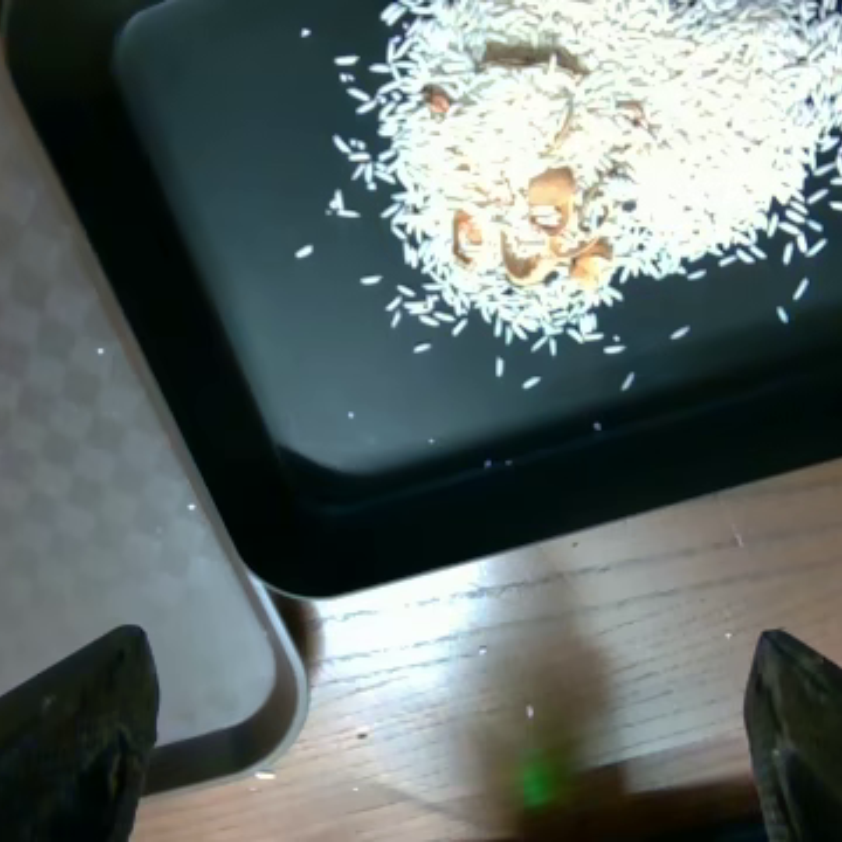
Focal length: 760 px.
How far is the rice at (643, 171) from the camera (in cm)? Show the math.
Physical size ≈ 13.9 cm
Opposite edges: (354, 171), (815, 171)
Size in pixels = 815 - 354 = 461 px
Depth = focal length * physical size / size in pixels = 760 * 13.9 / 461 = 22.9 cm
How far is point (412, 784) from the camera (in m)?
0.319
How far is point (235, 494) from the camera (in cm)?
24.1
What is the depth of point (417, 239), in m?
0.236
